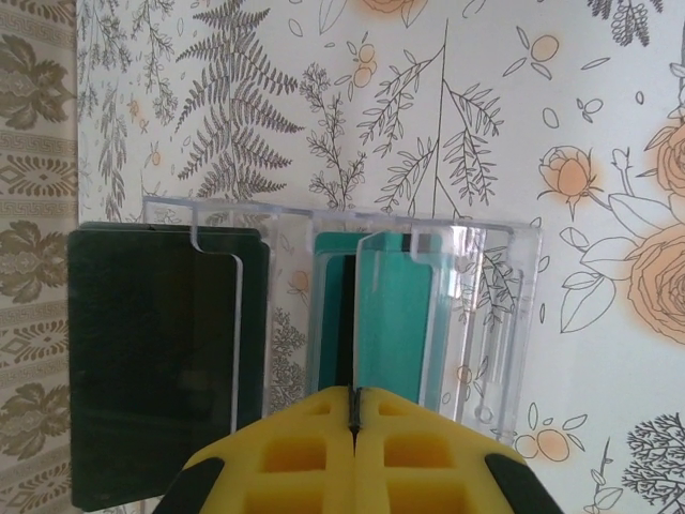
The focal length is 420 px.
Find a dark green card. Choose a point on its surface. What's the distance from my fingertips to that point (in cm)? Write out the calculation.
Where the fingertips would meet: at (354, 410), depth ≈ 9.4 cm
Dark green card: at (150, 353), depth ≈ 12.4 cm
Forward = object depth − fingertip depth = 12.4 − 9.4 = 3.0 cm
Right of the fingertips ≈ -6.0 cm
Down from the fingertips ≈ -0.6 cm
Total distance = √(forward² + right² + down²) = √(3.0² + (-6.0)² + (-0.6)²) = 6.7 cm
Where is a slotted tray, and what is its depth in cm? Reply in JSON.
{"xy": [486, 321], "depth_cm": 17.3}
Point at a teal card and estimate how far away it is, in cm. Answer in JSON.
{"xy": [391, 333], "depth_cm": 12.9}
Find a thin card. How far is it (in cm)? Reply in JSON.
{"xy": [345, 321], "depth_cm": 12.5}
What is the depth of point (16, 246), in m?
0.34
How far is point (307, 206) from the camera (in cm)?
21.5
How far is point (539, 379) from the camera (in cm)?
16.3
